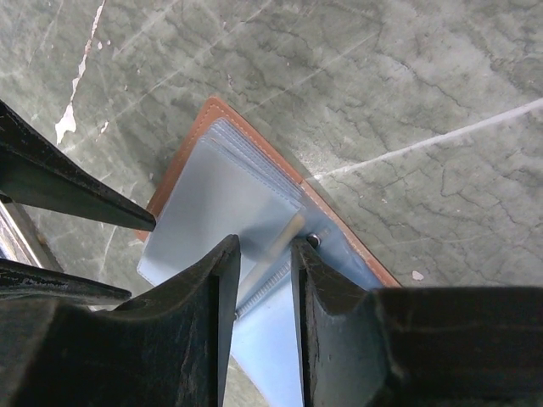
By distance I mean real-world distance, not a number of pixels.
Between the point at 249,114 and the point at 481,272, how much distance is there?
0.113 meters

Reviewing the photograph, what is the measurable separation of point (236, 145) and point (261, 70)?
0.112ft

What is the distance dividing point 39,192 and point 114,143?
0.069 meters

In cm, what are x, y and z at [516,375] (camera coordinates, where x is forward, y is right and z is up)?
(2.9, 2.1, -1.5)

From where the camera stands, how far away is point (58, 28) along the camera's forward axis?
0.210 meters

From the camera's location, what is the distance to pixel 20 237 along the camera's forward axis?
32.4cm

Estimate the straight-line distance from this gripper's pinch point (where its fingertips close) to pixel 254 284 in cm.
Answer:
3.0

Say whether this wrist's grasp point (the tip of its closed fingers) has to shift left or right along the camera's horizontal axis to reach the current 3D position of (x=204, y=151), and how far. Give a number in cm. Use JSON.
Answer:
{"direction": "left", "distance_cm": 3.1}

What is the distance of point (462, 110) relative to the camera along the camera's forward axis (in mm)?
110

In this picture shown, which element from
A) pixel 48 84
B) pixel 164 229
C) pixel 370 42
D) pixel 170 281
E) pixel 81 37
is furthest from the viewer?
pixel 48 84

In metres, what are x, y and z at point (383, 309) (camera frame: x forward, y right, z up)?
(0.033, 0.011, -0.011)

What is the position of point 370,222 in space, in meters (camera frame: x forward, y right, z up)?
(0.136, 0.038, -0.009)

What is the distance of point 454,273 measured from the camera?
124mm

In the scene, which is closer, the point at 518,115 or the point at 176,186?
the point at 518,115

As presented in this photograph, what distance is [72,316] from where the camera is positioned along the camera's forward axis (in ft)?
0.113

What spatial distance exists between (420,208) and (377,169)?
2.1 centimetres

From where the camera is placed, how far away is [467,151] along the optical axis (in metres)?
0.112

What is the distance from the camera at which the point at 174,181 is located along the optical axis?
7.44 inches

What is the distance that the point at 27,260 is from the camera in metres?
0.327

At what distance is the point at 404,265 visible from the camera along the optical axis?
0.436 ft

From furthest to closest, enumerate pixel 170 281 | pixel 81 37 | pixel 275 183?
pixel 81 37, pixel 275 183, pixel 170 281

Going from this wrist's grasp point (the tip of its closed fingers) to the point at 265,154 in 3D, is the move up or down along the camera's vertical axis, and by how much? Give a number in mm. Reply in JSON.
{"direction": "up", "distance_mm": 38}

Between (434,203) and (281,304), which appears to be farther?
(281,304)

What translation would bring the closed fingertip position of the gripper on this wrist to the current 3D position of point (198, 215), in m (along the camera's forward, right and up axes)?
(0.013, -0.036, 0.010)

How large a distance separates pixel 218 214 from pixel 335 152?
6.2cm

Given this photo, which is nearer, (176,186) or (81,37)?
(176,186)

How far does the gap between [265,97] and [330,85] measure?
31mm
